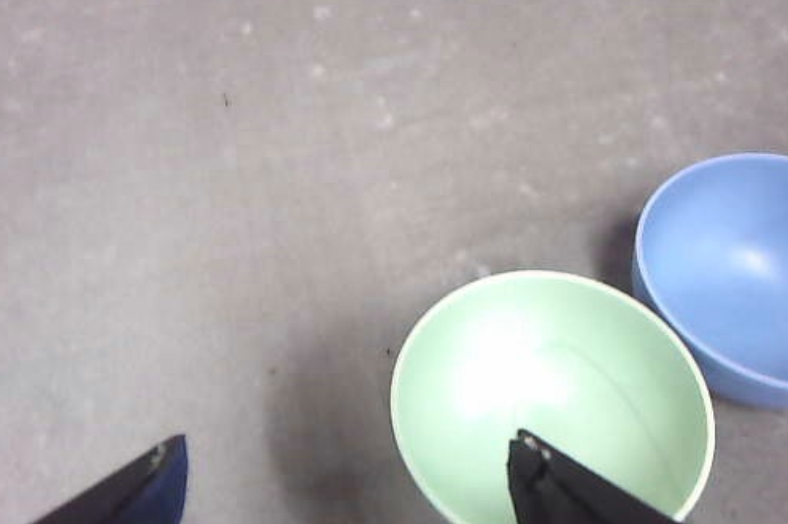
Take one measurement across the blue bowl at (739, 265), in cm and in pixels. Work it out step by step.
Physical span ≈ 14.6 cm
Edges: (739, 154), (739, 400)
Span in pixels = 400 − 154 = 246 px
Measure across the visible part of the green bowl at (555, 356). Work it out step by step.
Physical span ≈ 14.8 cm
Edges: (395, 439), (698, 372)
Span in pixels = √((698 − 395)² + (439 − 372)²) = 310 px
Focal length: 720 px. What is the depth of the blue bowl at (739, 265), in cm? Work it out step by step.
Distance = focal length × physical span ÷ span in pixels = 720 × 14.6 ÷ 246 = 42.7 cm
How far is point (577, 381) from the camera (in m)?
0.406
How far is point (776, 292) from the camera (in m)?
0.439
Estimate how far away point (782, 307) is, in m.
0.433
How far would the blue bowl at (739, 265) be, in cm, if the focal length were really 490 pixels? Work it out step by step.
Distance = focal length × physical span ÷ span in pixels = 490 × 14.6 ÷ 246 = 29.1 cm
